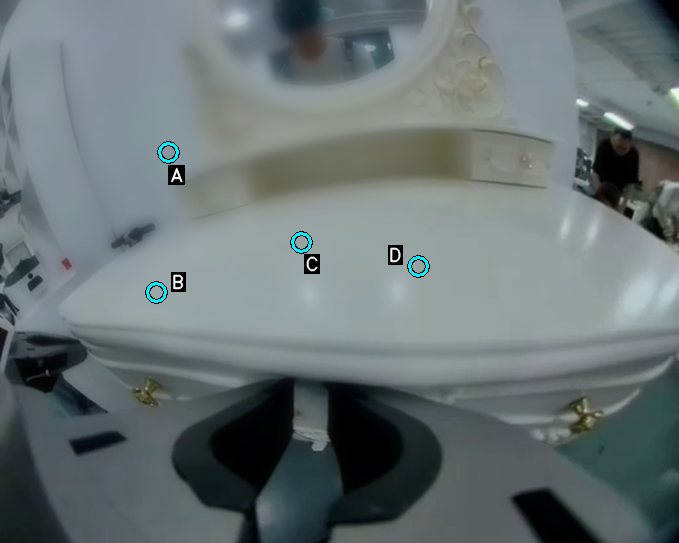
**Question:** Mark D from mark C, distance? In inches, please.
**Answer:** Just about 3 inches.

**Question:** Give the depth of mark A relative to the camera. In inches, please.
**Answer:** Maybe 15 inches.

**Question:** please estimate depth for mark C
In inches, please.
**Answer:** The depth is 5 inches.

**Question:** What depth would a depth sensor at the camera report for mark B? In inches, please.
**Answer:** 4 inches, roughly.

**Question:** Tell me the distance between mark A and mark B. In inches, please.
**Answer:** About 21 inches, straight-line.

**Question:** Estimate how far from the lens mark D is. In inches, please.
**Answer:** Depth: 4 inches.

